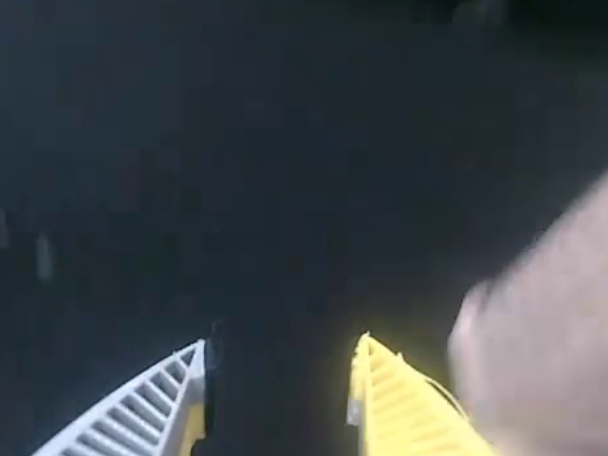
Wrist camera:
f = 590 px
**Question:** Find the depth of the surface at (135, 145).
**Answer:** around 0.305 m

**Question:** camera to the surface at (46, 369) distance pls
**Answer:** around 0.236 m

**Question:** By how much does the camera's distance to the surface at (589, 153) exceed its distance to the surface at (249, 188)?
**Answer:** around 0.054 m

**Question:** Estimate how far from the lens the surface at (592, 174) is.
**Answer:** around 0.347 m

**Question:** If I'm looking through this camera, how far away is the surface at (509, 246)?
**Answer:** around 0.310 m

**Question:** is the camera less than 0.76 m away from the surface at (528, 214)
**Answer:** yes

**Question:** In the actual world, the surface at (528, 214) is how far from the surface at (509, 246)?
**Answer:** around 0.026 m

